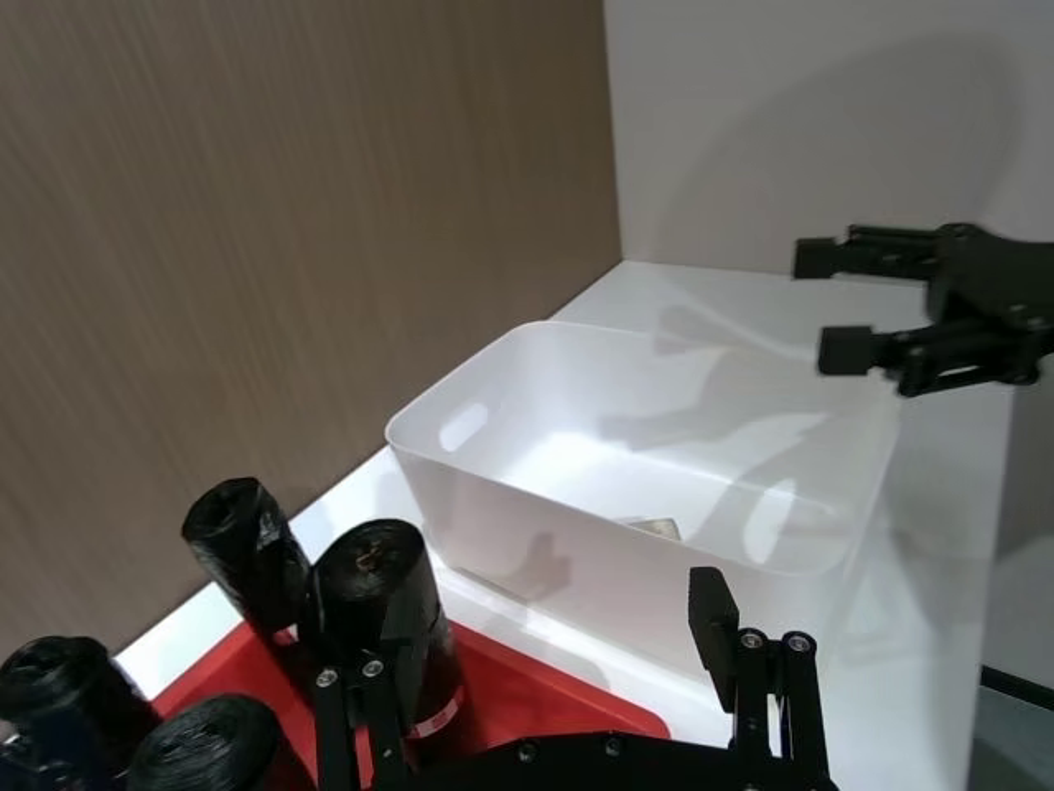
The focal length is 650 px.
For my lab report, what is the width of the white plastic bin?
The width of the white plastic bin is 29.3 cm.
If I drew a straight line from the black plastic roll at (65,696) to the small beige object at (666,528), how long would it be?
Between the black plastic roll at (65,696) and the small beige object at (666,528), the distance is 31.8 cm.
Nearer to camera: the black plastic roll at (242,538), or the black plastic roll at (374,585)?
Measured from the camera, the closer of the black plastic roll at (242,538) and the black plastic roll at (374,585) is the black plastic roll at (374,585).
